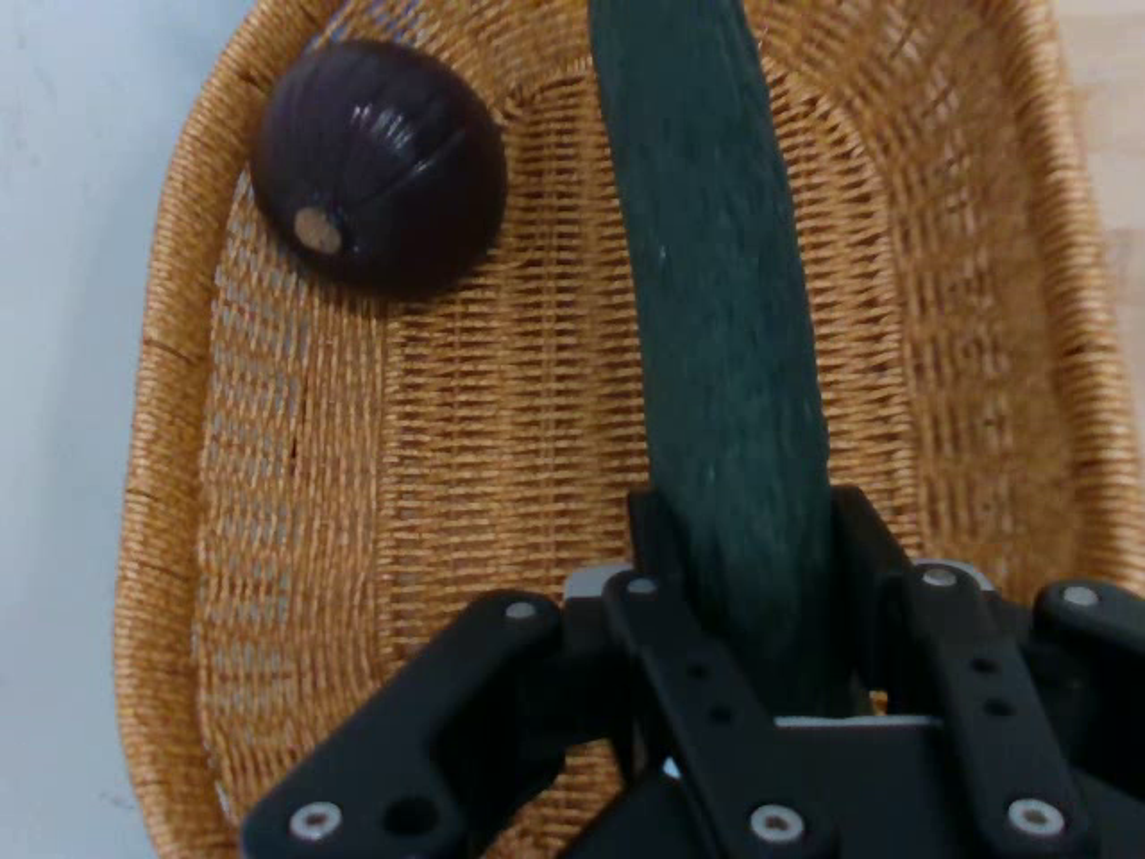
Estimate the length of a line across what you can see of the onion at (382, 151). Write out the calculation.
Real size: about 6.7 cm
Opposite edges: (358, 287), (402, 45)
Size in pixels = sqrt((402 - 358)^2 + (287 - 45)^2) = 246 px
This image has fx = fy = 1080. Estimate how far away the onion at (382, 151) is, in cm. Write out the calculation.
Distance from the camera = focal length * real size / size in pixels = 1080 * 6.7 / 246 = 29.4 cm
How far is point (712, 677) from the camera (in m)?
0.12
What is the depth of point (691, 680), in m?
0.12
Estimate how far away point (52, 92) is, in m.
0.38
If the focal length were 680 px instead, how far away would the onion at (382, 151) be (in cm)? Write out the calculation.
Distance from the camera = focal length * real size / size in pixels = 680 * 6.7 / 246 = 18.5 cm
